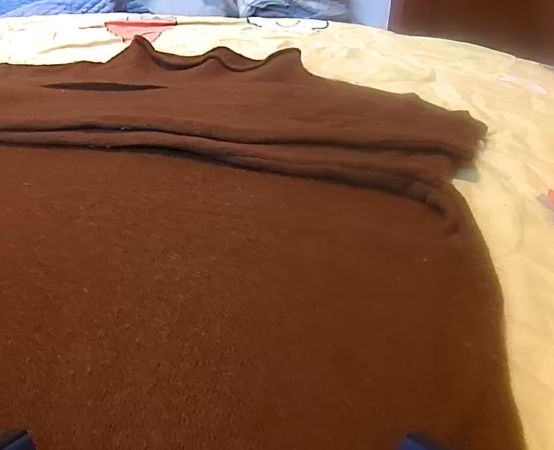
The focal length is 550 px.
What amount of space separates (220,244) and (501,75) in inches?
19.63

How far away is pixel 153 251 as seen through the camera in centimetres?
21.8

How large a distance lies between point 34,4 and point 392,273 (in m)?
1.009

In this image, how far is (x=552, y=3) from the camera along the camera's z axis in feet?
7.568

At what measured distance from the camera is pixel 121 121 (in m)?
0.324

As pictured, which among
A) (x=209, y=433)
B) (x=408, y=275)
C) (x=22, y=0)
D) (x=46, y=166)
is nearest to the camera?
(x=209, y=433)

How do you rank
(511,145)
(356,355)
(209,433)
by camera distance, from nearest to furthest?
(209,433), (356,355), (511,145)

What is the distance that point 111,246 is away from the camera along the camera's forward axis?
218 millimetres

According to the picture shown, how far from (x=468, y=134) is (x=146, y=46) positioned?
0.298 metres

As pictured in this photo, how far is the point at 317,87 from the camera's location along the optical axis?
1.396ft

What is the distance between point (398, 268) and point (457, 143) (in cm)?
14.7

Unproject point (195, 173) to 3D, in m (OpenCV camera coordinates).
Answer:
(-0.042, -0.027, 0.283)

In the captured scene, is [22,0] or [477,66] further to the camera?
[22,0]

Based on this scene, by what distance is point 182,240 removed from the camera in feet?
0.739

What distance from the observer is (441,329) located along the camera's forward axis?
19.1 cm

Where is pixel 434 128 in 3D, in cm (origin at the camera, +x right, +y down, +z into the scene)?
(10.5, -6.6, 35.5)

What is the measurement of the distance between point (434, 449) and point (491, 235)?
0.566 feet

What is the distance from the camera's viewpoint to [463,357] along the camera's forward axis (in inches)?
7.04

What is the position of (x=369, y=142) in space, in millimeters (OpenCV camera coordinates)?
(55, -50, 324)

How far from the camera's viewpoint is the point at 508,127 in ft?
1.343

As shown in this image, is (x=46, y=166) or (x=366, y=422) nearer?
(x=366, y=422)

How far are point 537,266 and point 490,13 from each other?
2526mm

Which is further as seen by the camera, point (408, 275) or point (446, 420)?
point (408, 275)
